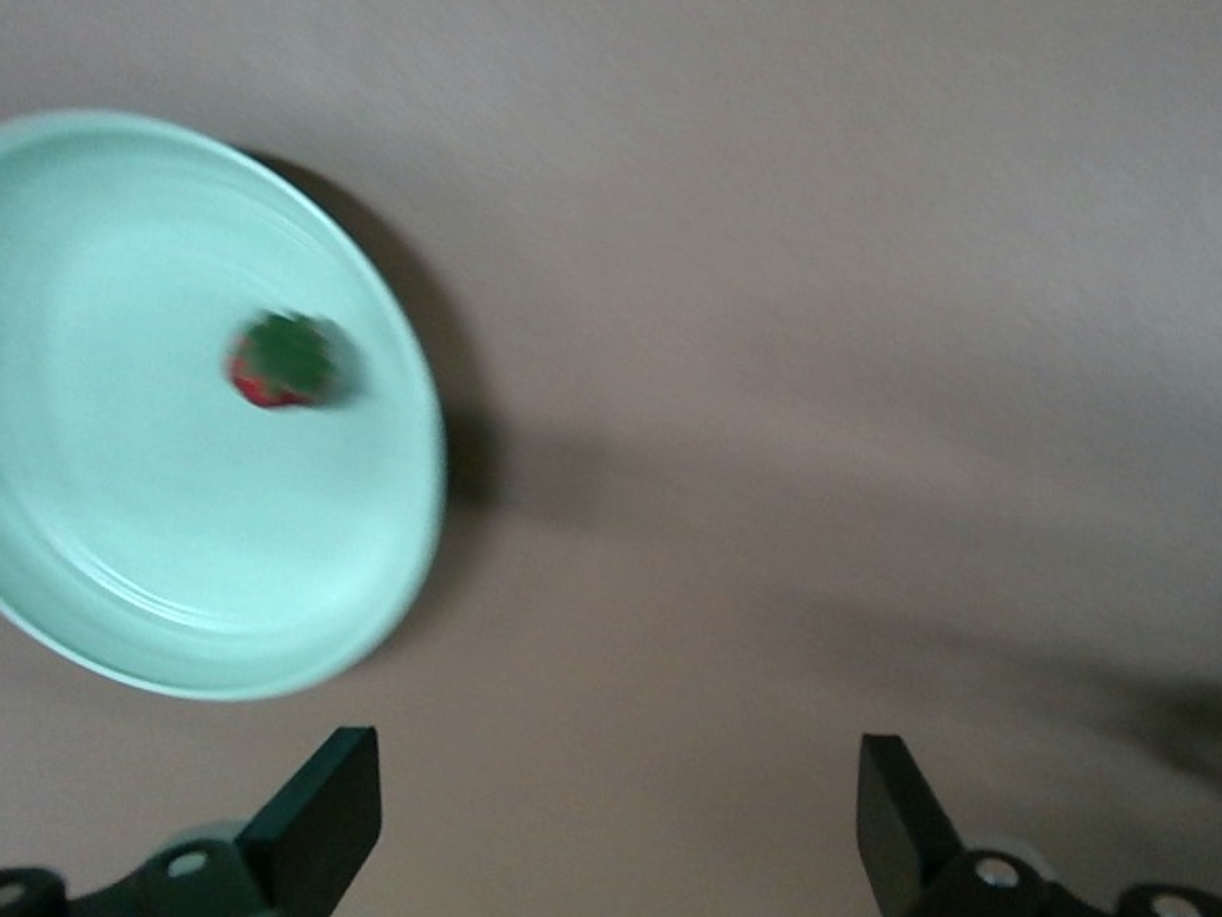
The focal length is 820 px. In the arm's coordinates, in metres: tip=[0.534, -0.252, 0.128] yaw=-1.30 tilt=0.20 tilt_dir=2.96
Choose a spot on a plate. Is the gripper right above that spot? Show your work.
Plate: at (198, 545)
Where the gripper would land: (673, 548)
Error right in the image ≈ -0.178 m
Error up in the image ≈ 0.001 m
Image right, in the arm's axes = (cos(yaw), sin(yaw)) = (cos(-1.30), sin(-1.30)) = (0.267, -0.964)
Image up, in the arm's axes = (-sin(yaw), cos(yaw)) = (0.964, 0.267)
Move = error right × image right + error up × image up = -0.178 × (0.267, -0.964) + 0.001 × (0.964, 0.267) = (-0.047, 0.172) m
Goal = tip + move = (0.534, -0.252) + (-0.047, 0.172) = (0.487, -0.080) m
Length of the move = √((-0.047)² + 0.172²) = 0.178 m
Lined up (within 0.02 m)? 0.178 ≥ 0.02, so no
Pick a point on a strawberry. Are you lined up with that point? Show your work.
Strawberry: at (278, 367)
Where the gripper would land: (673, 548)
Error right in the image ≈ -0.121 m
Error up in the image ≈ 0.071 m
Image right, in the arm's axes = (cos(yaw), sin(yaw)) = (cos(-1.30), sin(-1.30)) = (0.267, -0.964)
Image up, in the arm's axes = (-sin(yaw), cos(yaw)) = (0.964, 0.267)
Move = error right × image right + error up × image up = -0.121 × (0.267, -0.964) + 0.071 × (0.964, 0.267) = (0.036, 0.136) m
Goal = tip + move = (0.534, -0.252) + (0.036, 0.136) = (0.570, -0.116) m
Length of the move = √(0.036² + 0.136²) = 0.141 m
Lined up (within 0.02 m)? 0.141 ≥ 0.02, so no
